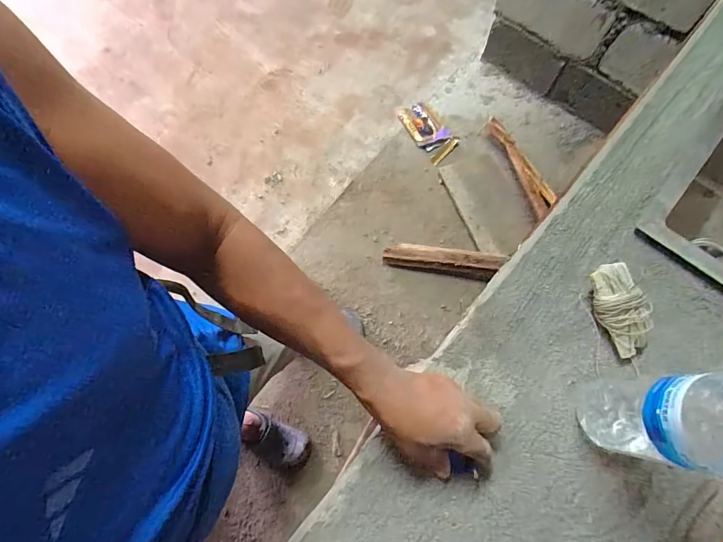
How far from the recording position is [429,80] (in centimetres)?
158.3

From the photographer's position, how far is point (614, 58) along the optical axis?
1308 mm

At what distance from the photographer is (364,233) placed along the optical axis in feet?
4.641

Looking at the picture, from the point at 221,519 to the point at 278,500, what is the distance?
0.168 meters

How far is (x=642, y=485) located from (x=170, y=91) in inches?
78.97

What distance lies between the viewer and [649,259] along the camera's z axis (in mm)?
491

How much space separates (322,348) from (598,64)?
5.039 ft

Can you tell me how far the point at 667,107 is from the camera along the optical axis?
56.0cm

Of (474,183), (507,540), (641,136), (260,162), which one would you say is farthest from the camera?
(260,162)

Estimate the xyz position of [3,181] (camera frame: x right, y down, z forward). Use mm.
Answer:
(-159, -40, 170)

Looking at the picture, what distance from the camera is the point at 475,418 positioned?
0.385 metres

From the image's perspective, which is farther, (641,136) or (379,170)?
(379,170)

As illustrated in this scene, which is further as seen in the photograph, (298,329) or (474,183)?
(474,183)

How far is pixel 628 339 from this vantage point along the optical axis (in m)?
0.443

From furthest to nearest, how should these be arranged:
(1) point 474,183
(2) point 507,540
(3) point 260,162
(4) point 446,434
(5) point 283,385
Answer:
1. (3) point 260,162
2. (1) point 474,183
3. (5) point 283,385
4. (2) point 507,540
5. (4) point 446,434

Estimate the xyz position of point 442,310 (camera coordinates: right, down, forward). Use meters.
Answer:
(0.277, 0.137, 1.327)

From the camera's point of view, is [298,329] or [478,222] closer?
[298,329]

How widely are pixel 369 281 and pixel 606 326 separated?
37.21 inches

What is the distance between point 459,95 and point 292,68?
690mm

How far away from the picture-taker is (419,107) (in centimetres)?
154.7

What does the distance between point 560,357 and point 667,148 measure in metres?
0.343

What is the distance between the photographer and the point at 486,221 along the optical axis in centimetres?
138.1

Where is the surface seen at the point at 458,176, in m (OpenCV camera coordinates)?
(0.352, -0.342, 1.393)
